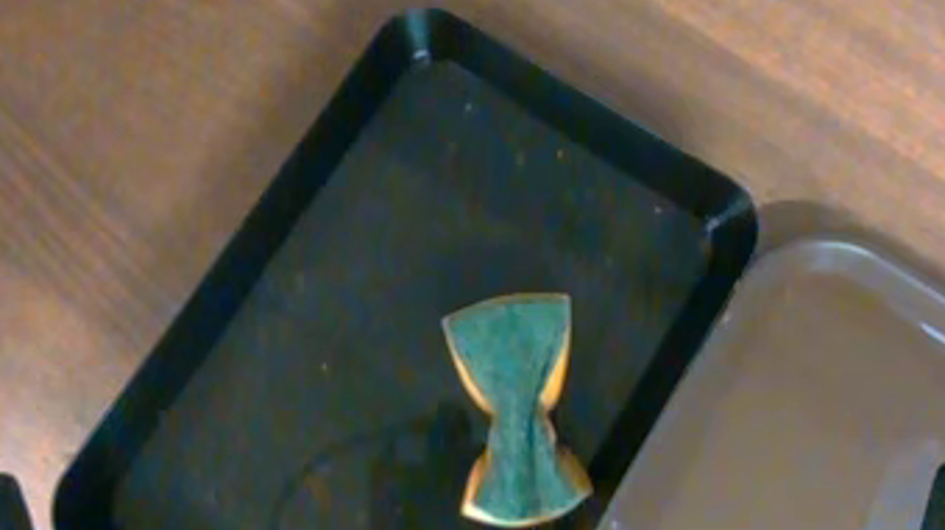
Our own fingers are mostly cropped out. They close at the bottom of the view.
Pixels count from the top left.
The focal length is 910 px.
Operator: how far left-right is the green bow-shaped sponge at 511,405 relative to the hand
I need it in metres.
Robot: 0.011m right.
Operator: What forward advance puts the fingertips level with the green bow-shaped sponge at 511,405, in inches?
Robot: The green bow-shaped sponge at 511,405 is 8.9in ahead.
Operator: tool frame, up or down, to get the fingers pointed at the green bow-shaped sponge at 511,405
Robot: Move the gripper down.
